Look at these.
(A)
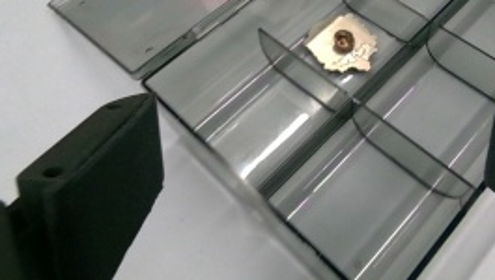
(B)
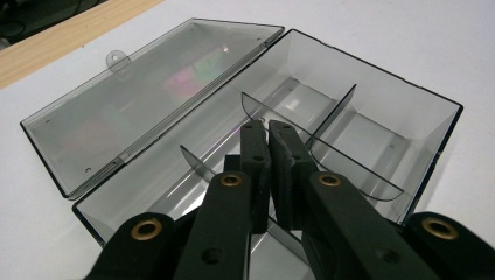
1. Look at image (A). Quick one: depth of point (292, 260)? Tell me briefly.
Roughly 6.8 inches.
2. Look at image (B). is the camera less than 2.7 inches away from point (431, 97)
no
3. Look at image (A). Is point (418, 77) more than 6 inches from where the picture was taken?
yes
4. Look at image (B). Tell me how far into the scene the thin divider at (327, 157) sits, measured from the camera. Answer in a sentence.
The depth is 6.6 inches.
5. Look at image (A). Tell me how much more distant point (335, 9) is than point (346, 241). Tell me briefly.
2.2 inches, approximately.
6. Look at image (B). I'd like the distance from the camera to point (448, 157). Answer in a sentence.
It's 7.0 inches away.
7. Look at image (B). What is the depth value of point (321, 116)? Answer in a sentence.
It's 7.9 inches away.
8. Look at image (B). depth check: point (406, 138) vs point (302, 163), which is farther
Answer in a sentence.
That's point (406, 138).
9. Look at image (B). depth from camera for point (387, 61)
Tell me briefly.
Roughly 9.3 inches.
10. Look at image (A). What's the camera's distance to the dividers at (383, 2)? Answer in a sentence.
The camera is 7.9 inches from the dividers at (383, 2).
